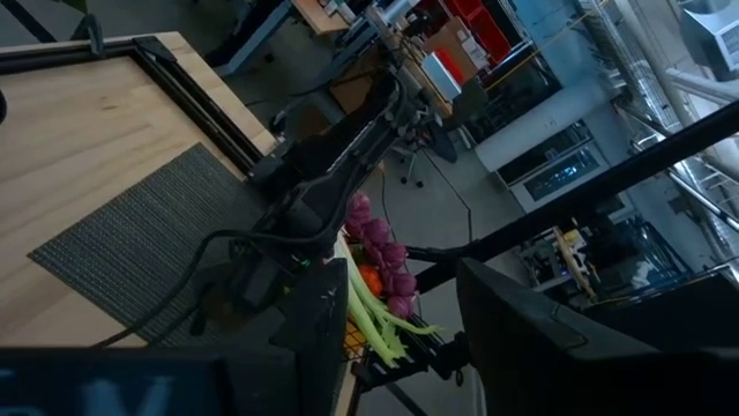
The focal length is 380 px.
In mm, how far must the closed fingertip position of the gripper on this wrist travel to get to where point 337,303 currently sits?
30

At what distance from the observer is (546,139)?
5335mm

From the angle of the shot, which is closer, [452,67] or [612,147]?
[452,67]

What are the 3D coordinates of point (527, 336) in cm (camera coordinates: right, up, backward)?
(2.9, -2.3, -6.9)

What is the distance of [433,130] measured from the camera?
375.4 cm

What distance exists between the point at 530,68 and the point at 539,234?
511.3 cm

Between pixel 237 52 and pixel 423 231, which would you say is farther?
pixel 423 231

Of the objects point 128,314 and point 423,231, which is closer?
point 128,314

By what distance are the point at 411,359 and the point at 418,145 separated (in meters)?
3.272

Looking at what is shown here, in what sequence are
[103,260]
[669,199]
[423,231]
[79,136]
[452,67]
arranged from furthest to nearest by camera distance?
[669,199]
[423,231]
[452,67]
[79,136]
[103,260]

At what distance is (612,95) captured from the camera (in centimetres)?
496.0

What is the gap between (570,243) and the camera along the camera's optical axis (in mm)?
4930

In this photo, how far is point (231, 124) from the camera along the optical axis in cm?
81.5

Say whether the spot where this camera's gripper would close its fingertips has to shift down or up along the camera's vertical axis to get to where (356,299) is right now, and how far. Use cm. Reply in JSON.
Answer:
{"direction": "down", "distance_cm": 12.5}

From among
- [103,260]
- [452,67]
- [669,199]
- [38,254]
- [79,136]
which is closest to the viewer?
[38,254]

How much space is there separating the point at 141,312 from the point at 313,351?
0.519m

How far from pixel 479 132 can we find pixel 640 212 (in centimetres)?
244.1

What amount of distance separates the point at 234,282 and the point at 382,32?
2.208 metres

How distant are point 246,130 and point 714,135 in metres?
0.875

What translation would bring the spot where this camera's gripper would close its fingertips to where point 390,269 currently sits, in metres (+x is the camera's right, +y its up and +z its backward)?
(0.025, -0.088, -0.580)

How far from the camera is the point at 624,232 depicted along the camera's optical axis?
16.342 ft

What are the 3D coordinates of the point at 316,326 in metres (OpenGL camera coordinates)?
(-0.010, -0.021, -0.067)

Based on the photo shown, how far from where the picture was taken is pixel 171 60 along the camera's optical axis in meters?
0.757

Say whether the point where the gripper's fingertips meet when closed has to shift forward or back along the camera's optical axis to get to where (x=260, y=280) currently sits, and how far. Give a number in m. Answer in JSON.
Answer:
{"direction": "forward", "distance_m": 0.291}

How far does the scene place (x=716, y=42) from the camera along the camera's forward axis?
10.921 feet

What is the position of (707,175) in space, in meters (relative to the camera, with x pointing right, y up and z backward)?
(4.325, 0.470, -4.766)

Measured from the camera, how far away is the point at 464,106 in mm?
3538
